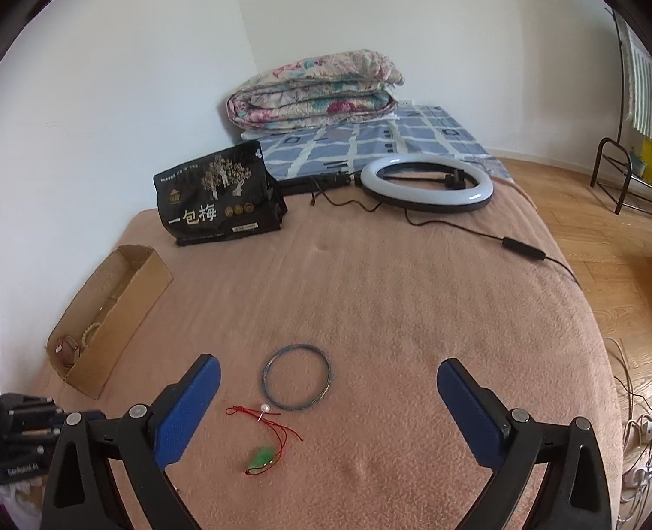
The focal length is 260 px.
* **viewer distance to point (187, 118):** 31.6 inches
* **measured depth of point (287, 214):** 18.4 inches
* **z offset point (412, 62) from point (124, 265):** 25.4 inches
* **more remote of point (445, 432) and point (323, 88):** point (323, 88)
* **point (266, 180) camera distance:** 15.3 inches
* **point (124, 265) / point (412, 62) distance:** 61.3 inches
